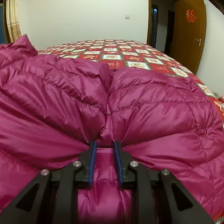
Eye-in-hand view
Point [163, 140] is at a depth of 114 mm.
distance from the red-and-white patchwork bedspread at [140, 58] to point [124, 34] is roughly 1582 mm
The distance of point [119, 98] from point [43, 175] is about 122 mm.
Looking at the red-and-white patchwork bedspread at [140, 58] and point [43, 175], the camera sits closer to point [43, 175].
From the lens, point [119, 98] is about 138 mm away.
